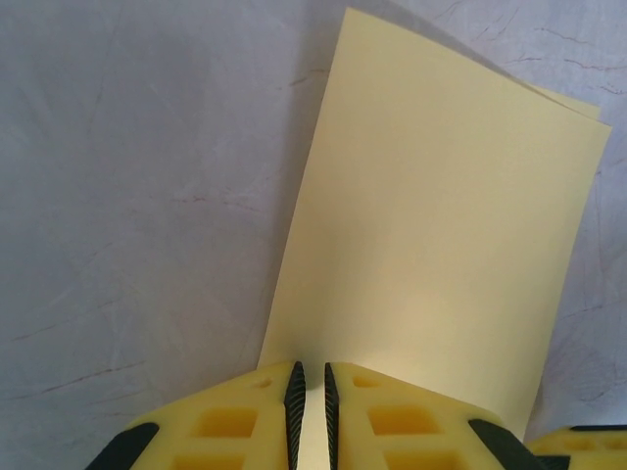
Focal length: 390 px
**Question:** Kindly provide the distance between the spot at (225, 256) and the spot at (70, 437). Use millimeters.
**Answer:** 46 millimeters

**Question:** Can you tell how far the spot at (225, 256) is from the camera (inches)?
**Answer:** 3.0 inches

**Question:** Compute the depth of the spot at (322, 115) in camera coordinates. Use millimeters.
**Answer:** 75 millimeters

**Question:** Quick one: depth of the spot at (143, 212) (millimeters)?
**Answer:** 67 millimeters

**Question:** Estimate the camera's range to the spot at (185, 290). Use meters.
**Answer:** 0.074 meters

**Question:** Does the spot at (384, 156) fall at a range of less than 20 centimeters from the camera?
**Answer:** yes

